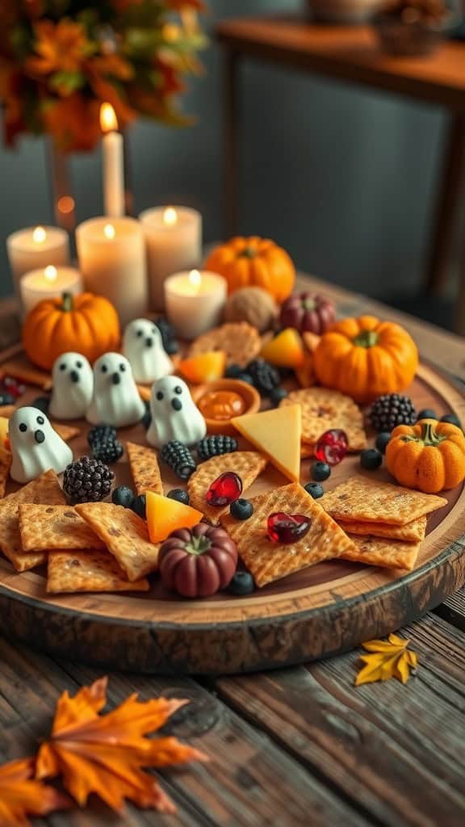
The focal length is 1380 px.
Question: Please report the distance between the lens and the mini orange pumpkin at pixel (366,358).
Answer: 0.875 metres

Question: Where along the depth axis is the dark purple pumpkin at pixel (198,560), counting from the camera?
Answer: 0.702 metres

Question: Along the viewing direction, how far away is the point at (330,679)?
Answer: 0.704 metres

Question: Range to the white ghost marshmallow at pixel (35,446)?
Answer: 0.798 metres

